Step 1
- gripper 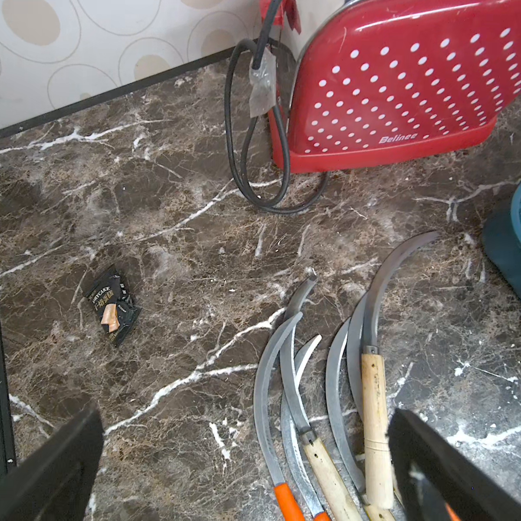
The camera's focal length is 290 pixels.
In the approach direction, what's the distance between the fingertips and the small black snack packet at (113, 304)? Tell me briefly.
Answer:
8.7 inches along the approach axis.
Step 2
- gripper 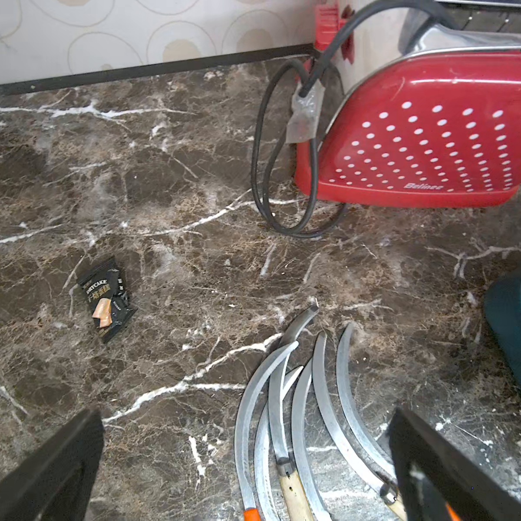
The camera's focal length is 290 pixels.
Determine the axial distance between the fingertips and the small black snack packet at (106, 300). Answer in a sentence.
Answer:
I'd say 8.4 inches.
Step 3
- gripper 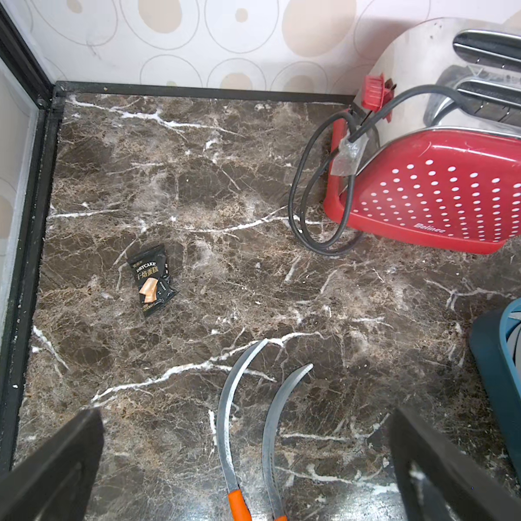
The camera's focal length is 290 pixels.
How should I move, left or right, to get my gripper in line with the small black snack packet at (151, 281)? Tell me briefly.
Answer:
Left, no doubt.
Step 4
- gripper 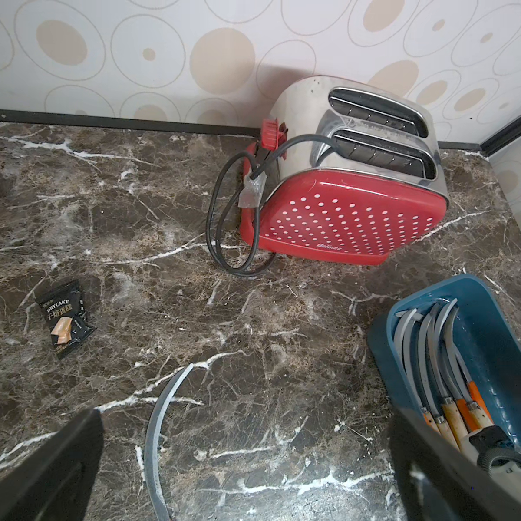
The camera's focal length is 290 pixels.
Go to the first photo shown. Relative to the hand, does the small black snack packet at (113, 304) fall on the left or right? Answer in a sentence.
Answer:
I'd say left.
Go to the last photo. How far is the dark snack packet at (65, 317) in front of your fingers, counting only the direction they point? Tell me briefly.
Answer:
9.1 inches.
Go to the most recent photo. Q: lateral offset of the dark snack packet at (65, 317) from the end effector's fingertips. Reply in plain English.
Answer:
Roughly 8.8 inches to the left for the dark snack packet at (65, 317).
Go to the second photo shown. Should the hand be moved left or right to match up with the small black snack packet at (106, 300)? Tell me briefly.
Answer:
Left.
